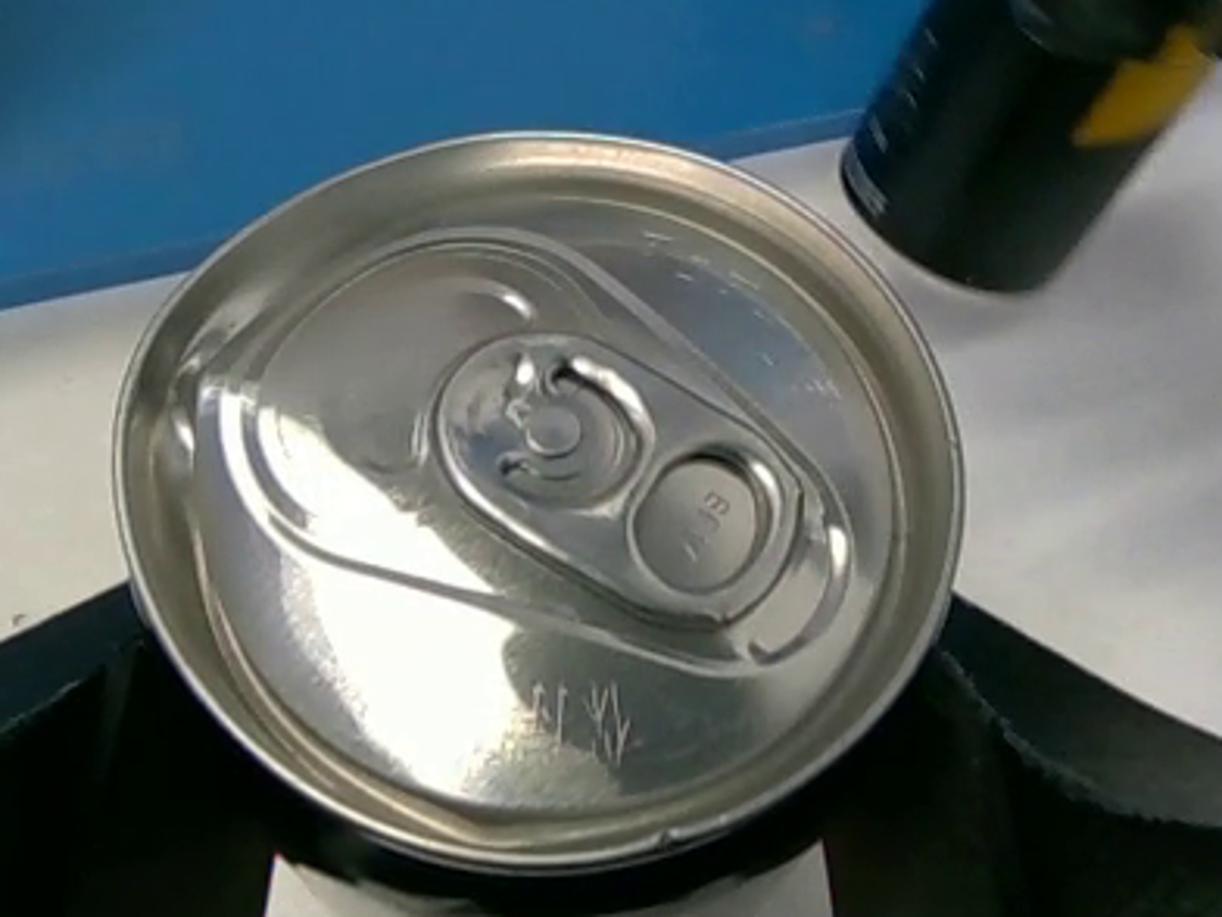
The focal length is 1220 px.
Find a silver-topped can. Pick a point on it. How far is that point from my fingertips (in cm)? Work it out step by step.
Where the fingertips would meet: pixel (564, 518), depth ≈ 14.9 cm
Silver-topped can: pixel (543, 472), depth ≈ 8.0 cm
Ahead = object depth - fingertip depth = 8.0 - 14.9 = -6.9 cm
Right of the fingertips ≈ 0.1 cm
Down from the fingertips ≈ -1.1 cm
Distance = √(ahead² + right² + down²) = √((-6.9)² + 0.1² + (-1.1)²) = 7.0 cm
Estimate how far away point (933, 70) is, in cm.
25.9
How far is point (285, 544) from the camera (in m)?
0.083
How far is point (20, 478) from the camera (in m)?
0.285
